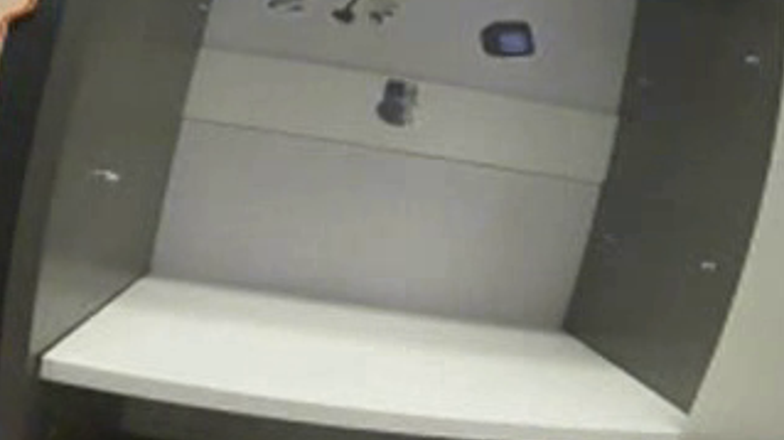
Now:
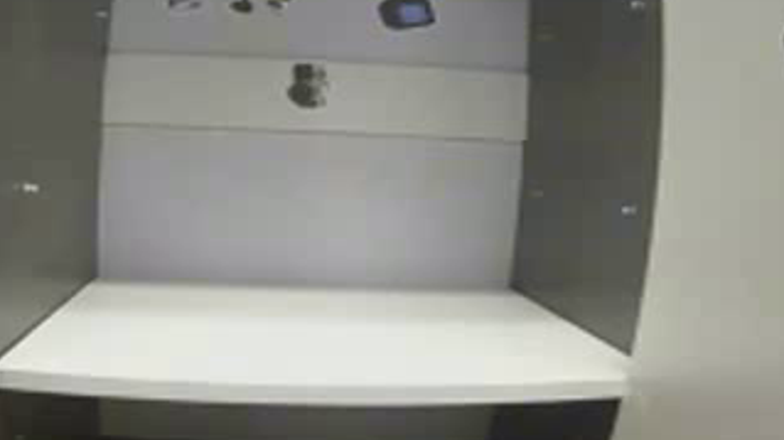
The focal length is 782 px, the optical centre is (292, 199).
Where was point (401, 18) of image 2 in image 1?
[501, 46]
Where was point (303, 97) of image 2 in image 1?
[391, 114]
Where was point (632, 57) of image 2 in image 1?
[739, 115]
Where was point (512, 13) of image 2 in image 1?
[612, 53]
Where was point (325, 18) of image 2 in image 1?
[425, 37]
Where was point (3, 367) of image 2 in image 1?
[52, 358]
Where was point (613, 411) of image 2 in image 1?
out of view
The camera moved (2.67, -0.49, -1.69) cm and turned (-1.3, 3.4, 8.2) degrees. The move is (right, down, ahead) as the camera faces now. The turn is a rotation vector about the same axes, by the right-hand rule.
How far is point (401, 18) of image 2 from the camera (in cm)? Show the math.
Same point in image 1: (501, 46)
Lens distortion: too large to triangulate
Depth ≈ 78.7 cm
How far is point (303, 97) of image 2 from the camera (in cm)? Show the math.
Same point in image 1: (391, 114)
Lens distortion: too large to triangulate
Depth ≈ 79.3 cm
